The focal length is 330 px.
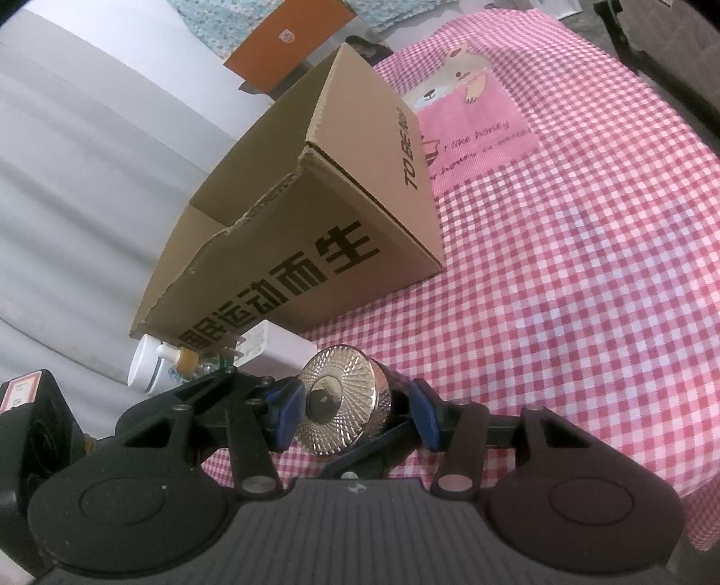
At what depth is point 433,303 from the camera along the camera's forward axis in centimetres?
19.1

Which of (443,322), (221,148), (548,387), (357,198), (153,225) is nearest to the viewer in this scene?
(548,387)

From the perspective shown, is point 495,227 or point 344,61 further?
point 344,61

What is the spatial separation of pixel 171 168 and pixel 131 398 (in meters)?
0.971

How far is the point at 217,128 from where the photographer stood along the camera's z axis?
46.74 inches

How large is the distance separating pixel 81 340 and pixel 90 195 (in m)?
0.558

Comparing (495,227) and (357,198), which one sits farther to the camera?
(495,227)

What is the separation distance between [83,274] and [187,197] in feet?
1.859

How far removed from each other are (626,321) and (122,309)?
132.8cm

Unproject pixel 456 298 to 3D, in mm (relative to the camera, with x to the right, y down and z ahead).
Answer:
(53, -5, 181)

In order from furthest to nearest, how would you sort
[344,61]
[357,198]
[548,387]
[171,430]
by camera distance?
[344,61]
[357,198]
[548,387]
[171,430]

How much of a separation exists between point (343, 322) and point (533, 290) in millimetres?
133

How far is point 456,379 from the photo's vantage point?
6.30 inches

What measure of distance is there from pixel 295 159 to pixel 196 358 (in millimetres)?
243

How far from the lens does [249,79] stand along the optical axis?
88.9 cm

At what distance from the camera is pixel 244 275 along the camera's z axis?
0.201 meters

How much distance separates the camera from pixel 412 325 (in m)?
0.194

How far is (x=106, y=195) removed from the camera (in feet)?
3.233

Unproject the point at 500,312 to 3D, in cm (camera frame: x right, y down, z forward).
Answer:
(6.9, 0.3, 15.7)

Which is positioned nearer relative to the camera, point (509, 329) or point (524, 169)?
point (509, 329)

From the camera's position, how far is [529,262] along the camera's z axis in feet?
0.515

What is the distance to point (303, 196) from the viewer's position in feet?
0.484

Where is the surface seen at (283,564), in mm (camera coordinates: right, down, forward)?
(-11, 37, 37)
